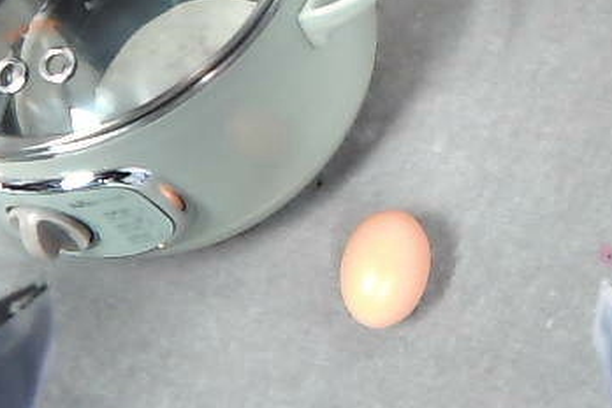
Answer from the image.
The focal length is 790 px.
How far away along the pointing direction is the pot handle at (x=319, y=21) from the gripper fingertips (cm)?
roughly 23.0 centimetres
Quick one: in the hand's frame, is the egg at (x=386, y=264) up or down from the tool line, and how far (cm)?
11.2 centimetres down
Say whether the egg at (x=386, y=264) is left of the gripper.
no
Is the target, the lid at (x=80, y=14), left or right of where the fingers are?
left
